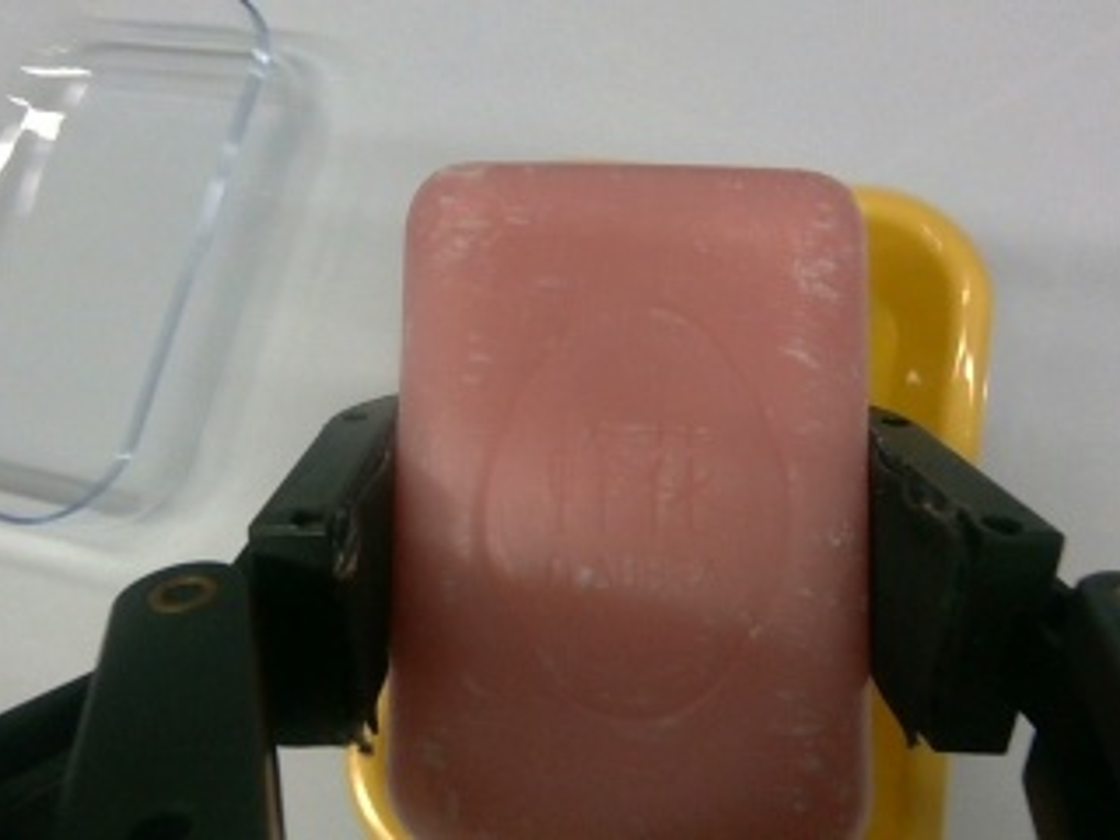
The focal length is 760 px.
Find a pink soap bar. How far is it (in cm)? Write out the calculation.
Location: (628, 670)
Edges: (397, 502), (866, 502)
Size in pixels = 866 - 397 = 469 px
True size ≈ 4.6 cm
Depth = focal length × true size / size in pixels = 760 × 4.6 / 469 = 7.5 cm
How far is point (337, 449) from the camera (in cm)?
7.7
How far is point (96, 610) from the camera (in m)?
0.178
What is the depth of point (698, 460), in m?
0.070
